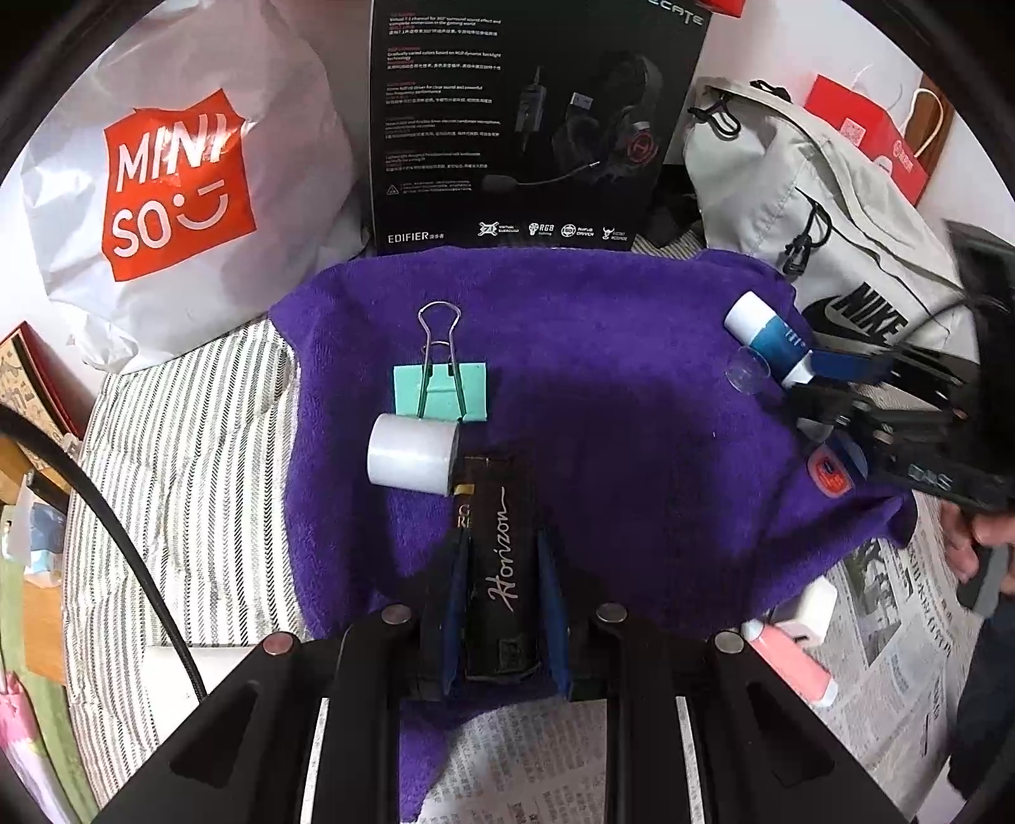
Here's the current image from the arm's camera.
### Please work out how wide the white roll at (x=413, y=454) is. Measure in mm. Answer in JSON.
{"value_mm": 32}

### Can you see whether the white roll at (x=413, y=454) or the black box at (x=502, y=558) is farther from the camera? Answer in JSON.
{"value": "white roll"}

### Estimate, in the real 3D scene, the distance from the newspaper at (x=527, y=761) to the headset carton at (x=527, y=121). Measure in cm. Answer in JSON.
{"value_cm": 32.9}

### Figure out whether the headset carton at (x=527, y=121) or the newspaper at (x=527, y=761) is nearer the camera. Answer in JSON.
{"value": "newspaper"}

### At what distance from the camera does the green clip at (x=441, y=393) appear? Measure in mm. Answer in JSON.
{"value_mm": 171}

